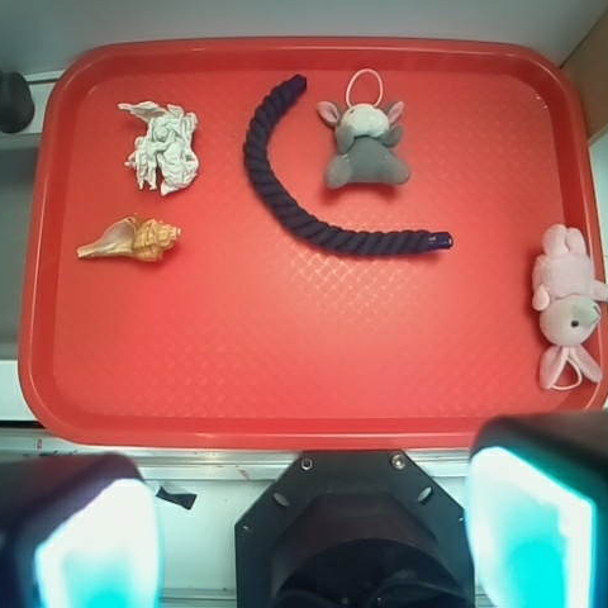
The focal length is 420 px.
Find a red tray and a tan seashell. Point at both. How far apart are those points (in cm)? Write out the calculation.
Red tray: at (312, 380), depth ≈ 29.8 cm
Tan seashell: at (131, 238), depth ≈ 28.6 cm
Difference across the image ≈ 16.0 cm
Depth difference = 29.8 - 28.6 = 1.2 cm
Total distance = √(difference across the image² + depth difference²) = √(16.0² + 1.2²) = 16.0 cm
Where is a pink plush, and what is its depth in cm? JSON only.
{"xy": [568, 304], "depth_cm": 29.0}
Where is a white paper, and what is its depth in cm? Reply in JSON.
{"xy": [162, 148], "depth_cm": 29.4}
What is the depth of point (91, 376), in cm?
29.5
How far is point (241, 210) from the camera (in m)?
0.309
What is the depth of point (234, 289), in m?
0.303
